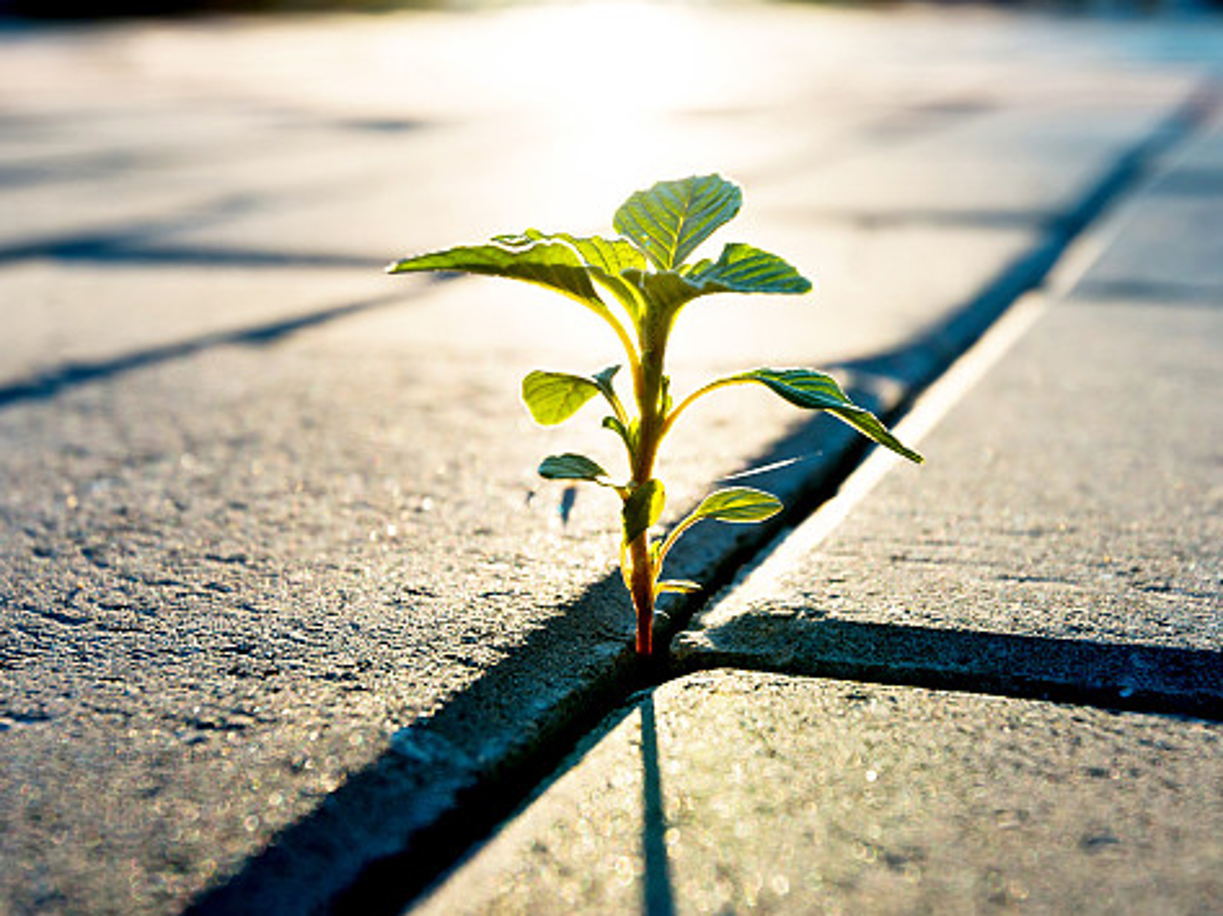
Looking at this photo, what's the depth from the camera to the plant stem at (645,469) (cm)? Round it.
19
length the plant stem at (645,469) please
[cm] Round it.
3
